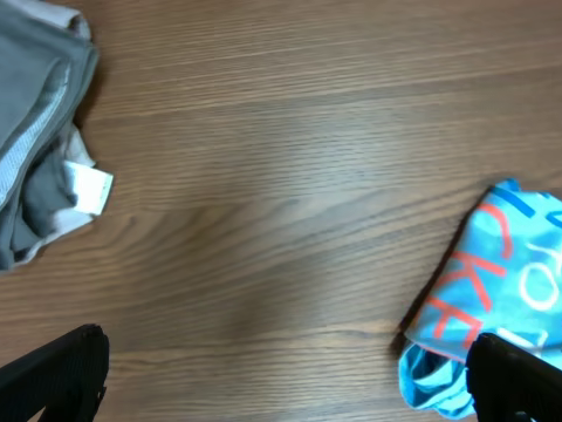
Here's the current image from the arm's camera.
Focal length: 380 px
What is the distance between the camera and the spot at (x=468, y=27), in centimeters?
Close to 34.6cm.
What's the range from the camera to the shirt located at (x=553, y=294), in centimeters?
Roughly 29.6cm.
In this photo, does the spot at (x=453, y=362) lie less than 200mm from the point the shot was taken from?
No
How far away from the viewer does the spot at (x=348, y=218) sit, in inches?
Maybe 13.7in.
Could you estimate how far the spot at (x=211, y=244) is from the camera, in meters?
Maybe 0.347m.
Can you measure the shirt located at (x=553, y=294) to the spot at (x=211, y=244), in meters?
roughly 0.288m
